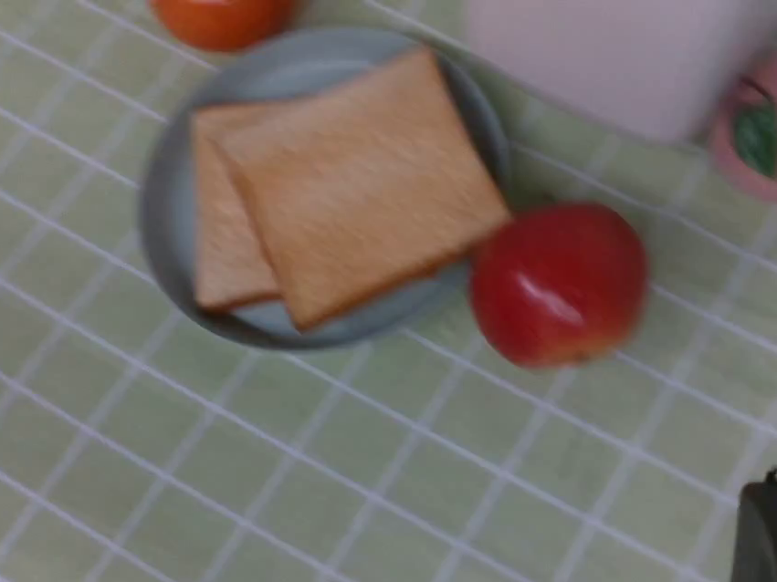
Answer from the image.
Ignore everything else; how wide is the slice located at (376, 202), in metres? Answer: 0.110 metres
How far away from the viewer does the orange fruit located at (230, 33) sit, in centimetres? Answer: 43.1 centimetres
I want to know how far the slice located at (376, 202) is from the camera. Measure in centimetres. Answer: 39.6 centimetres
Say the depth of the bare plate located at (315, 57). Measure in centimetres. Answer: 44.8 centimetres
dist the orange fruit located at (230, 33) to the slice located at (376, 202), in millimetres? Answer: 127 millimetres
